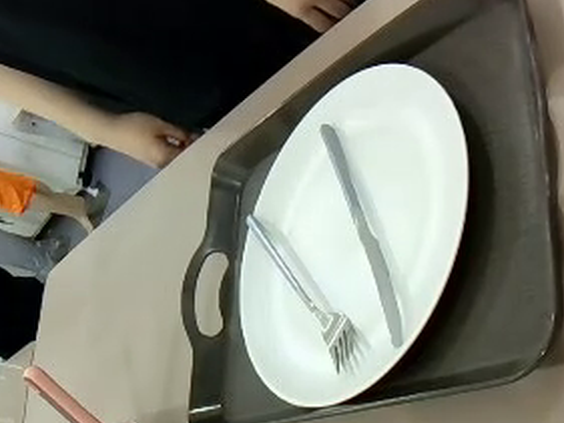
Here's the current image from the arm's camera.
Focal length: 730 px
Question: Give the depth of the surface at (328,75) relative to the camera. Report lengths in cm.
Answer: The depth is 60.0 cm.

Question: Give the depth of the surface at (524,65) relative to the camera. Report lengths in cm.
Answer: The depth is 42.6 cm.

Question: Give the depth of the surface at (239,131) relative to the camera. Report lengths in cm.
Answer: The depth is 78.0 cm.

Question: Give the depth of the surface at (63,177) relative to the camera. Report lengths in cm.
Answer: The depth is 479.4 cm.

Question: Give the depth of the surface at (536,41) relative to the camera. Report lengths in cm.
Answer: The depth is 44.8 cm.

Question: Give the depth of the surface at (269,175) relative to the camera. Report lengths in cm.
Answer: The depth is 63.3 cm.

